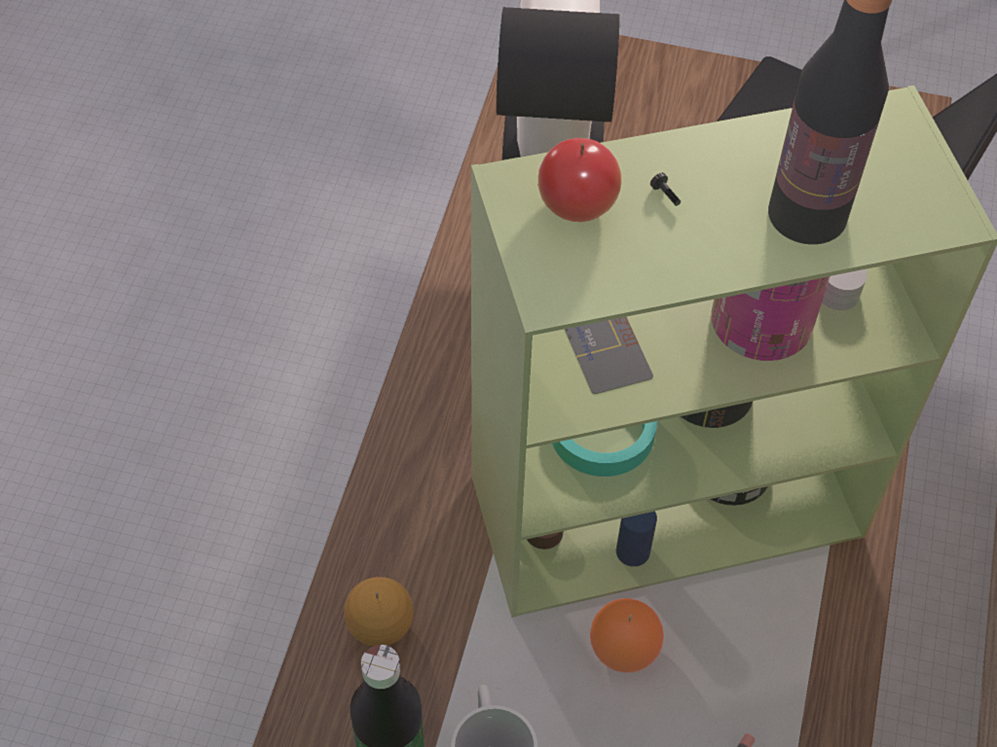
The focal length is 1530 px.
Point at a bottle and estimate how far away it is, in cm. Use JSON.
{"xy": [386, 703], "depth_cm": 123.7}
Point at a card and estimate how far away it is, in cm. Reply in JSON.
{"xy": [609, 354], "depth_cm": 126.9}
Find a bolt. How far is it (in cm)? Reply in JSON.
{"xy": [662, 185], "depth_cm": 115.6}
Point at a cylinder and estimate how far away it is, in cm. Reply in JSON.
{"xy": [636, 539], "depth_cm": 145.9}
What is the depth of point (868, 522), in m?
1.508
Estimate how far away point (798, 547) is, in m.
1.522
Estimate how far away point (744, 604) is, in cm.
149.2
